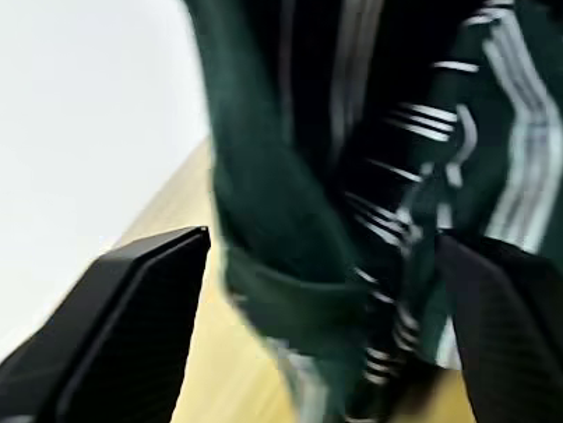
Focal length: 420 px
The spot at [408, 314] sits five inches from the camera.
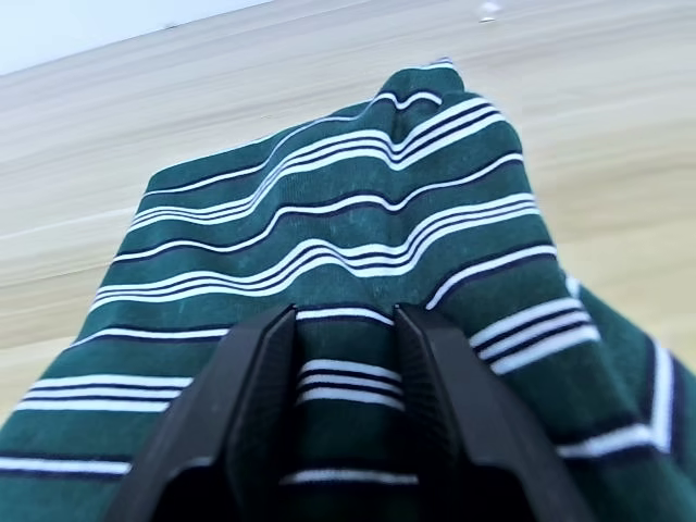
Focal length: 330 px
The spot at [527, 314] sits three inches from the camera.
